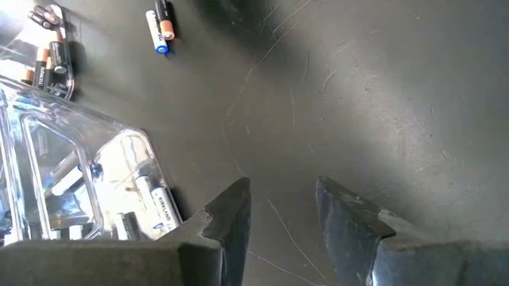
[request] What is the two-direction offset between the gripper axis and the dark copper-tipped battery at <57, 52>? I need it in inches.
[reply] Left 9.7 in; up 2.0 in
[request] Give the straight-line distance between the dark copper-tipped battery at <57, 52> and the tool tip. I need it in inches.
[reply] 13.3 in
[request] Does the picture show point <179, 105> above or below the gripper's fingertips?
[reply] Above
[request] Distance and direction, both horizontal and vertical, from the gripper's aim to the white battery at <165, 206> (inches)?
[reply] Left 3.2 in; down 2.3 in
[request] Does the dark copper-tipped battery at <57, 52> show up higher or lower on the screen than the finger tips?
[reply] Higher
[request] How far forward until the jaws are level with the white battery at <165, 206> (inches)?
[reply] 2.9 in
